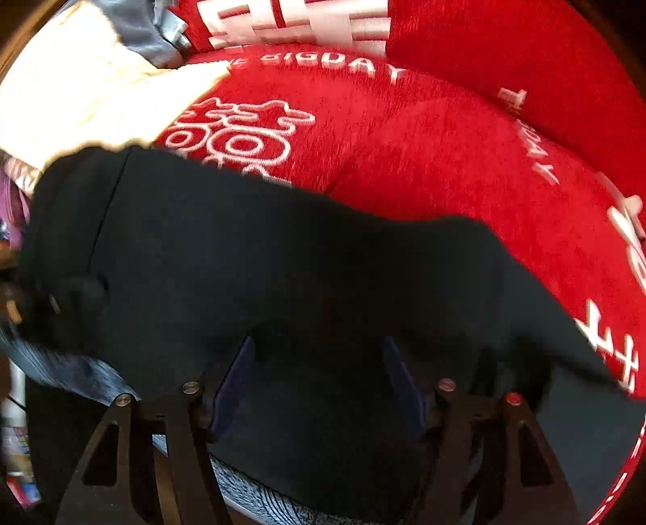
Is the spot at pixel 505,427 in front of the spot at pixel 331,226, as seen from the camera? Write 1 for yes and 0 for no.
Answer: 1
What's the depth to the spot at pixel 494,305? A rough figure will do.
Answer: 11 centimeters or so.
Checking: how far is the spot at pixel 125,341 from the spot at pixel 505,427? A rough figure will do.
Answer: Around 19 centimeters, point to point.
Looking at this photo, what's the depth of the spot at pixel 315,216? A rough figure will do.
Answer: I'd say 13 centimeters.
Say which is nearer to the lens: the spot at pixel 342,461 or the spot at pixel 125,341.
Answer: The spot at pixel 342,461 is in front.
How far away does the spot at pixel 404,203 sit from the point where this was shot? A rough figure will do.
Answer: Approximately 16 centimeters.
What is the true 3D distance from the spot at pixel 331,226 to the spot at pixel 342,461? A rough figure will do.
Answer: I'd say 12 centimeters.
